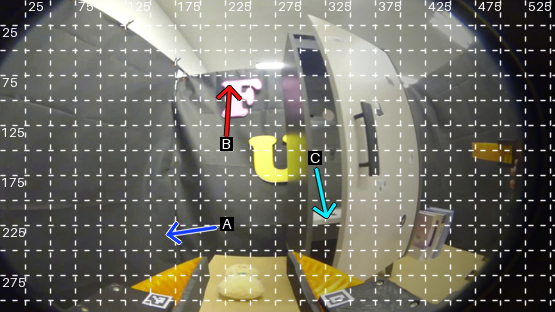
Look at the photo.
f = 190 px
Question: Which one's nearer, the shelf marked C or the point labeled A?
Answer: The shelf marked C

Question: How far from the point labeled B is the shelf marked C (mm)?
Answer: 1217 mm

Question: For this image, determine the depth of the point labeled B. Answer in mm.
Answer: 1270 mm

